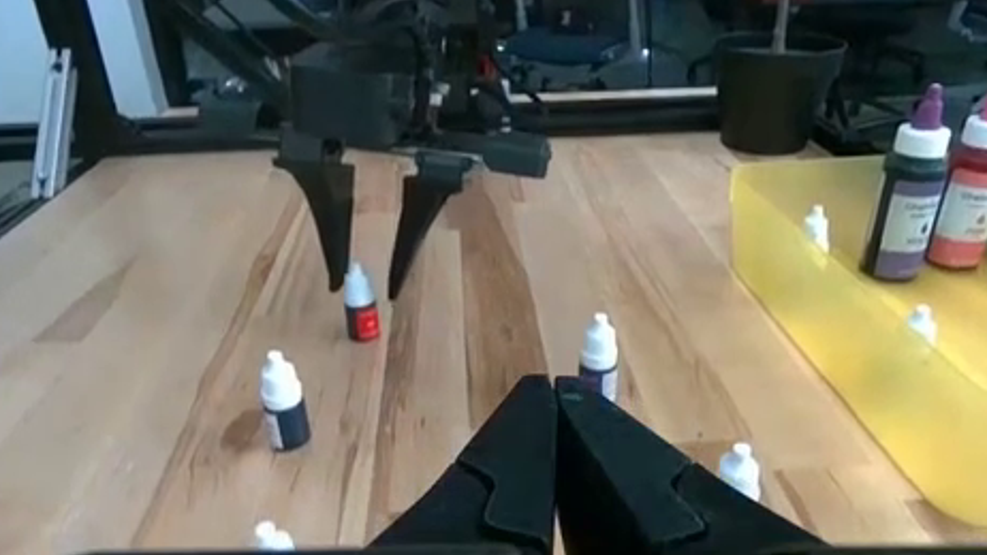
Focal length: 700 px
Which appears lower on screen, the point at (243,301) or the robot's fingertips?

the robot's fingertips

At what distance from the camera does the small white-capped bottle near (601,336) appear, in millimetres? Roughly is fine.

332

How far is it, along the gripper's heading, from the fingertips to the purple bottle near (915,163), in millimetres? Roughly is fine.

315

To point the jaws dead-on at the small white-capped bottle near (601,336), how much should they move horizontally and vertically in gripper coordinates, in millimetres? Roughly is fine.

right by 45, down by 84

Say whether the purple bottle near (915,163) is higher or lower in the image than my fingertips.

higher

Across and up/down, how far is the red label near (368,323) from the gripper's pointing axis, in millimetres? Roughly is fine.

left by 78, down by 106

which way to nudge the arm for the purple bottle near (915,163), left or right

right

